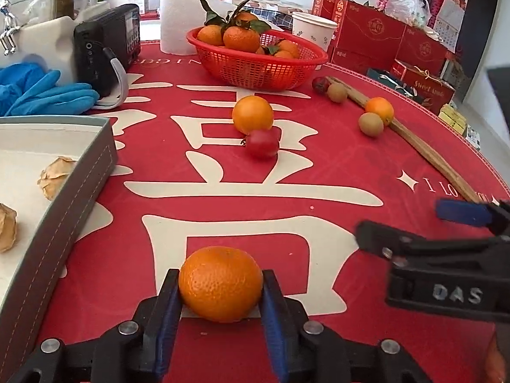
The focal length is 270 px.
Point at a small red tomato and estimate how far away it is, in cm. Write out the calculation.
Pixel: (260, 143)
Endpoints: (244, 144), (279, 143)
Size in pixels = √((279 - 244)² + (144 - 143)²) = 35 px
Actual size ≈ 2.5 cm
Distance from the camera = focal length · actual size / size in pixels = 270 · 2.5 / 35 = 19.3 cm
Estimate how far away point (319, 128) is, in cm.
23.6
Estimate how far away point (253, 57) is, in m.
0.22
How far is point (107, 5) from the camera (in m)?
0.25
